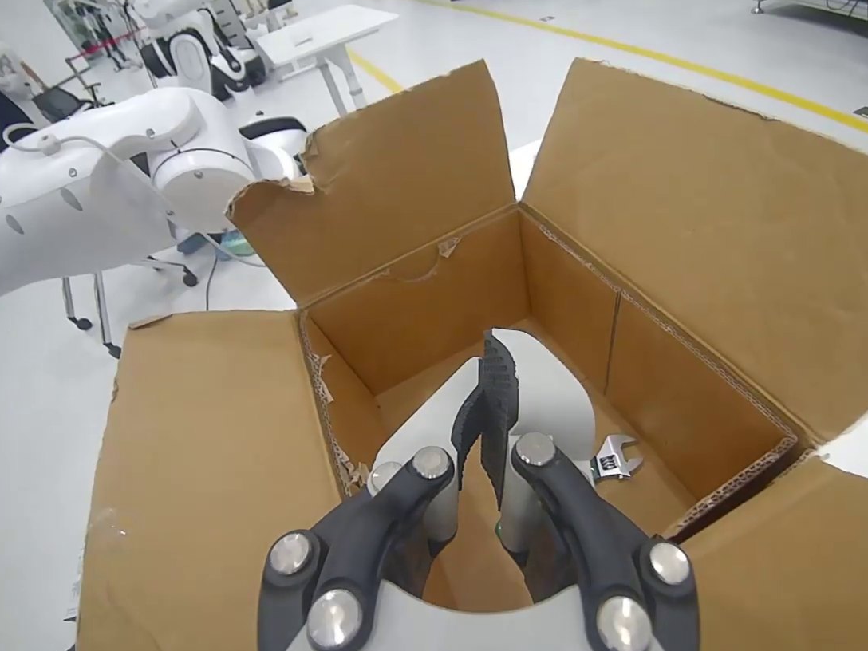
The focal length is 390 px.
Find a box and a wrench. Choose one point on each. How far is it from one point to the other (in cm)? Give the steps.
Box: pixel (696, 218), depth ≈ 22.0 cm
Wrench: pixel (614, 459), depth ≈ 35.1 cm
Difference in the image plane ≈ 17.4 cm
Depth difference = 35.1 − 22.0 = 13.1 cm
Total distance = √(difference in the image plane² + depth difference²) = √(17.4² + 13.1²) = 21.8 cm
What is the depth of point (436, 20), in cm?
379.6
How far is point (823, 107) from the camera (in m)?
1.676
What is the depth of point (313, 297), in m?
0.340
